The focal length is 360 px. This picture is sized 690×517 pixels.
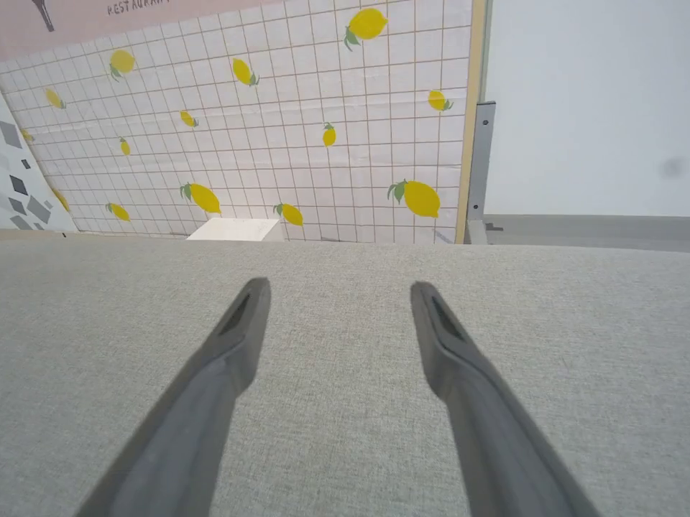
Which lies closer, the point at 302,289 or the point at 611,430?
the point at 611,430

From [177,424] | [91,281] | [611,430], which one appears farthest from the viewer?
[91,281]

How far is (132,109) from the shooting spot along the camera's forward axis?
33.98 inches

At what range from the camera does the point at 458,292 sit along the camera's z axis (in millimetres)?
289

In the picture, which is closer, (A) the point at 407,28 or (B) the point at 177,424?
(B) the point at 177,424

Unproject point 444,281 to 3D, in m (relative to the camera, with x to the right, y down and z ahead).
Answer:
(0.084, 0.020, 0.303)

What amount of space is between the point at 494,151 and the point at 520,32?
259 mm

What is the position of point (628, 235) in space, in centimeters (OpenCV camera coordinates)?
(74.4, -6.0, 94.8)

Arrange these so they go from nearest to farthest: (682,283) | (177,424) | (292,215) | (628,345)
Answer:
(177,424)
(628,345)
(682,283)
(292,215)

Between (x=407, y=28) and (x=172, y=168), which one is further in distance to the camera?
(x=172, y=168)

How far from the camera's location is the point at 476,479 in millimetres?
66

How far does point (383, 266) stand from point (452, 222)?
55.5cm

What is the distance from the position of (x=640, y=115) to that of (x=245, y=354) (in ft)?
3.422

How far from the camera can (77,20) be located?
76.8 centimetres

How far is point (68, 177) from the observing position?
1.043 m

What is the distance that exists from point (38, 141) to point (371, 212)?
1019 mm

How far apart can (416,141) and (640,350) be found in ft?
2.012

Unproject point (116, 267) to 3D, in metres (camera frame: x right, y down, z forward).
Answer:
(-0.247, 0.010, 0.370)

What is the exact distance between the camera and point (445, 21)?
63.1 centimetres

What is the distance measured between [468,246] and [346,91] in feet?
1.691

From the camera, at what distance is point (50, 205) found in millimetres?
1125

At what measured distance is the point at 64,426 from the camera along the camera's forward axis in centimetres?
20.4

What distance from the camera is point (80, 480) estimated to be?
0.177m
